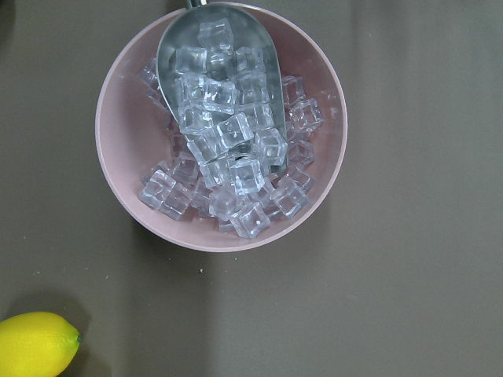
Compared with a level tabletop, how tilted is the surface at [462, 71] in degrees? 0
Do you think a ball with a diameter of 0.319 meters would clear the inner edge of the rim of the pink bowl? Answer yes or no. no
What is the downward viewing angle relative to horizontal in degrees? 87
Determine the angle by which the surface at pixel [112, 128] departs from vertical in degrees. 15
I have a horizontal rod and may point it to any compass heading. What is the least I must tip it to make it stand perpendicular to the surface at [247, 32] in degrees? 56
